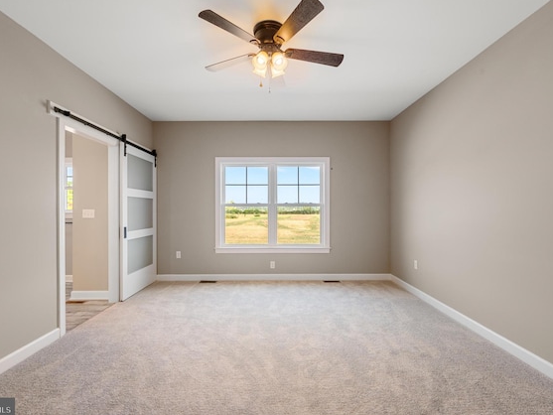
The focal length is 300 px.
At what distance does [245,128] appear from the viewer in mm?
5099

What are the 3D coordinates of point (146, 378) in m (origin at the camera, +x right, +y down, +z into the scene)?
(-0.93, 1.22, 2.09)

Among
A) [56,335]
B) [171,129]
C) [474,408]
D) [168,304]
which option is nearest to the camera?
[474,408]

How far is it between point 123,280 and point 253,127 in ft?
10.2

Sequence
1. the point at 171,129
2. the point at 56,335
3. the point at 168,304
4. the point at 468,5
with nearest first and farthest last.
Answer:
1. the point at 468,5
2. the point at 56,335
3. the point at 168,304
4. the point at 171,129

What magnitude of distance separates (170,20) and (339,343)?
308 cm

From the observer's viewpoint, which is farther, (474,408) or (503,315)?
(503,315)

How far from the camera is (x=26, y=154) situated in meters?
2.37

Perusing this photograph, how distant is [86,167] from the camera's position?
13.3 ft

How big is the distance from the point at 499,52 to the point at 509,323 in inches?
92.8

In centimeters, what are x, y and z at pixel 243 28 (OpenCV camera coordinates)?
(-28, -150, 249)

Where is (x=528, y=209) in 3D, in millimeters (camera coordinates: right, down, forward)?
(1973, 19, 2434)

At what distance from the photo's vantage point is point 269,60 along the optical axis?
2521 mm

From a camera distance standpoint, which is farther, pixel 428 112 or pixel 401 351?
pixel 428 112

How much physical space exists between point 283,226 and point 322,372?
315 centimetres

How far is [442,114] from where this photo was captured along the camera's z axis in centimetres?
365

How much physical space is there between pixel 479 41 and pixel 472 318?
8.62ft

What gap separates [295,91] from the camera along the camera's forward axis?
3.84 metres

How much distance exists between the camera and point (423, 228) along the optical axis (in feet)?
13.5

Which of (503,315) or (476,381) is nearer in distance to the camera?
(476,381)

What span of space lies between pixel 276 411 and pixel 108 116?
364 centimetres

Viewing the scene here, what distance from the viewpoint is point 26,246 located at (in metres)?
2.37

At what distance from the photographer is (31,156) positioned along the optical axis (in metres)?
2.42
